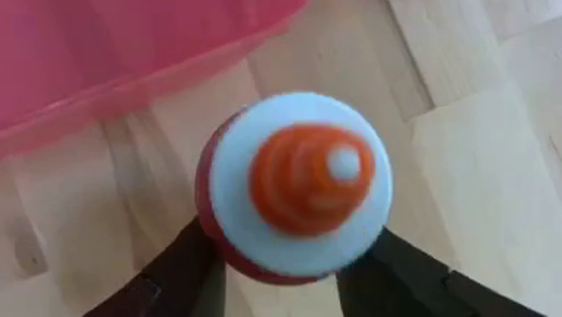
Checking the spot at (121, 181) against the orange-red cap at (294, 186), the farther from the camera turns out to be the spot at (121, 181).
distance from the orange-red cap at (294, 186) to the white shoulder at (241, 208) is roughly 8 millimetres
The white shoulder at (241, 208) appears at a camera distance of 68 millimetres.
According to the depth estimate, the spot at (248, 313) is 162 millimetres from the camera.
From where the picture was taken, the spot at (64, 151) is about 155 millimetres away.
